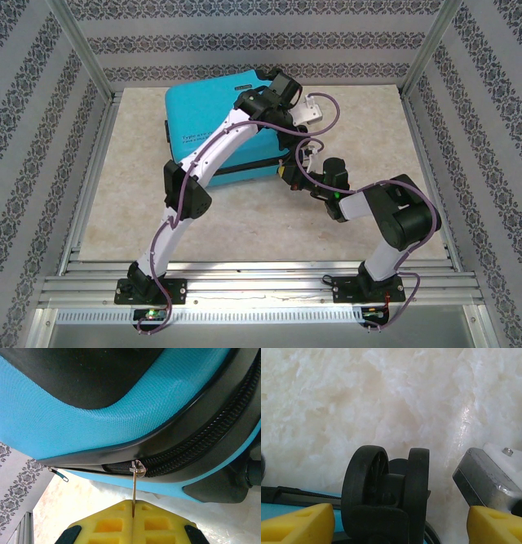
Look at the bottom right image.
From the lens, the black wheel located at (387,491) is about 11.4 cm away.
The distance from the black wheel located at (387,491) to the spot at pixel (342,440) is 21.6 cm.
When the spot at pixel (343,356) and the spot at pixel (480,423) are compared by distance to the camera, the closer is the spot at pixel (480,423).
The depth of the spot at pixel (288,353) is 36.0 cm.
Measured from the camera, the spot at pixel (454,402) is 29.1 cm away.
The camera is separated from the spot at pixel (398,436) by 29.9 cm.
The spot at pixel (342,440) has a depth from the camera of 31.5 cm.
The spot at pixel (357,501) is at a depth of 10.2 cm.
